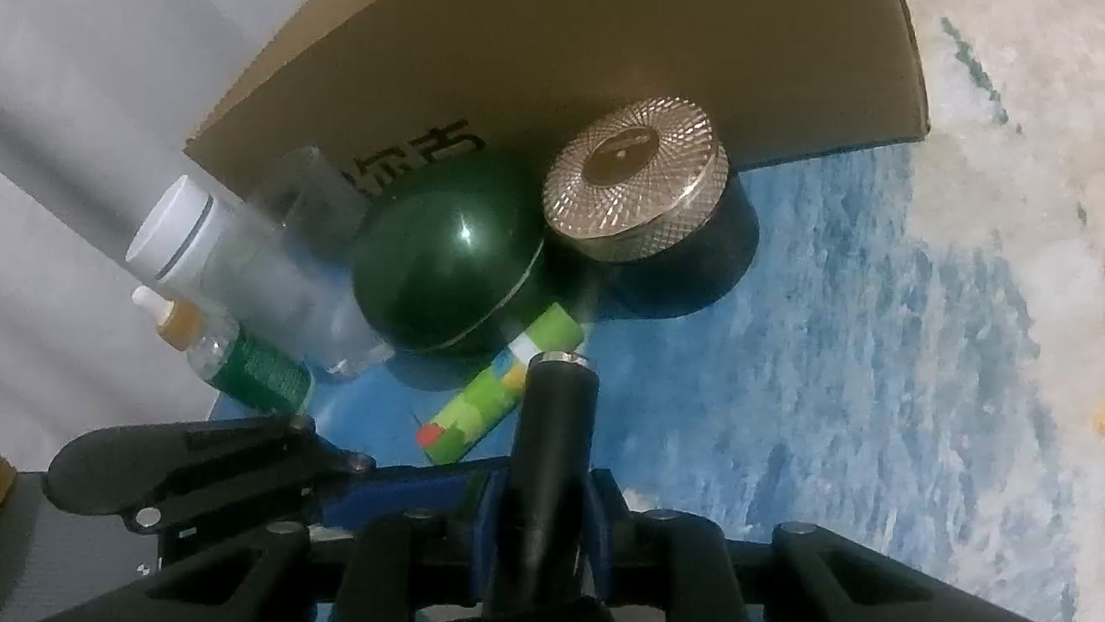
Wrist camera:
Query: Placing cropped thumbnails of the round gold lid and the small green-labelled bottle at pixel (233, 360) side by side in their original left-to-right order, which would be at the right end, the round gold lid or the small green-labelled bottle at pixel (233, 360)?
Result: the round gold lid
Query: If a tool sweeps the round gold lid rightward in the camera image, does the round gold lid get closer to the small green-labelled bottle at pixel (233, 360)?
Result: no
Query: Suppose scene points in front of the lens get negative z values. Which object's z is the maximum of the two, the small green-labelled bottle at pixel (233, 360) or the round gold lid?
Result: the round gold lid
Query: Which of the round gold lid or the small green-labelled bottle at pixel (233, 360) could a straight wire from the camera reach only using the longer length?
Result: the small green-labelled bottle
